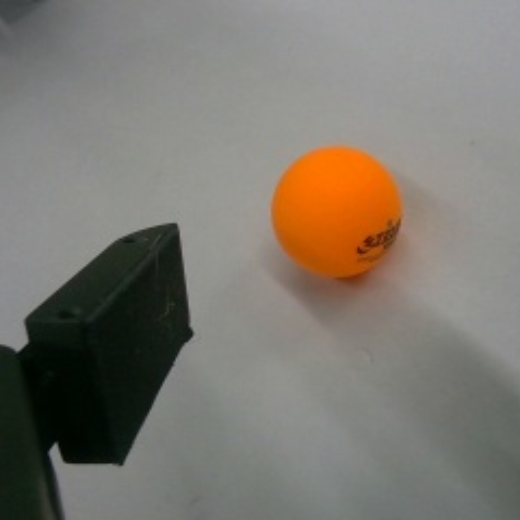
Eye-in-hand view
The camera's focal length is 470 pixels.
the orange ball width: 4 cm.
